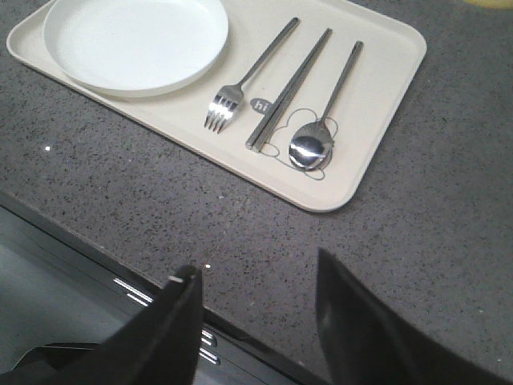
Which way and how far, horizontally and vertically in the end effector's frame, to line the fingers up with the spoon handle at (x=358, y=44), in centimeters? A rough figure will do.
Right: 11 centimeters / up: 6 centimeters

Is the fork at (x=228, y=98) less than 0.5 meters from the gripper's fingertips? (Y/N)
Y

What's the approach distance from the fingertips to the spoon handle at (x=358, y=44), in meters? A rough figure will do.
0.37 meters

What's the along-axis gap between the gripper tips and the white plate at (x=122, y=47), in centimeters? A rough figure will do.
33 centimeters

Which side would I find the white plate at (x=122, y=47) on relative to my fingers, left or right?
Left

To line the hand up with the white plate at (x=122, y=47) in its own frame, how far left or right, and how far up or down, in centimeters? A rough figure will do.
Left: 14 centimeters / up: 6 centimeters

